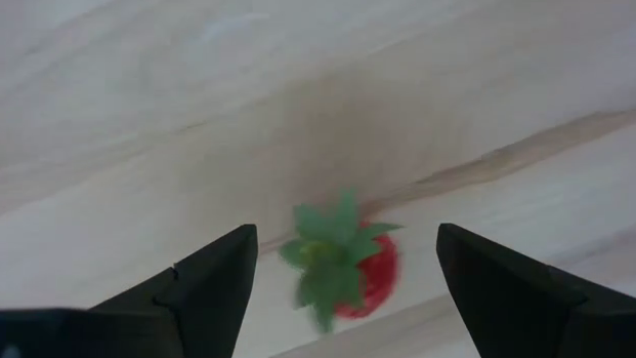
camera distance point <380, 336> minus point <450, 248>: 1.4 inches.
range to point <420, 295>: 5.1 inches.
point <528, 189> z distance from camera: 4.8 inches.
